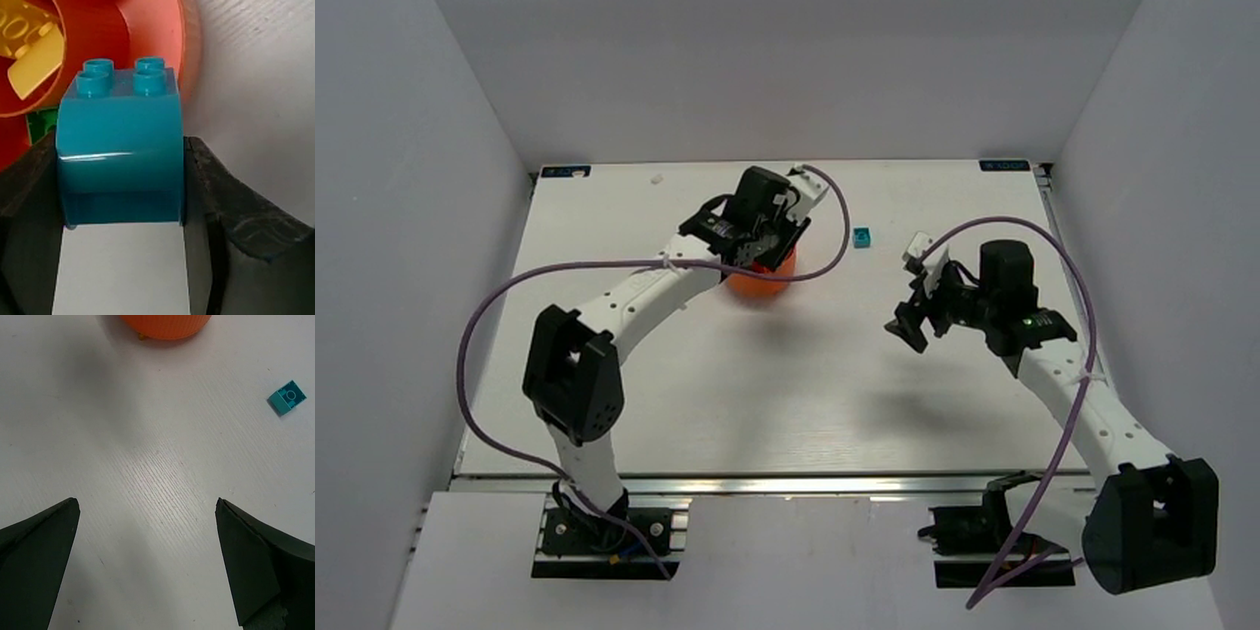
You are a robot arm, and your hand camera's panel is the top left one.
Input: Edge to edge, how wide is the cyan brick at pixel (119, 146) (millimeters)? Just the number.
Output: 33
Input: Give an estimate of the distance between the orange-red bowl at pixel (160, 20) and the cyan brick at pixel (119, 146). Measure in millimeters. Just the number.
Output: 162
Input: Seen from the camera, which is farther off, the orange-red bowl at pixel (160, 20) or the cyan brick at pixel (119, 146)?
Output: orange-red bowl
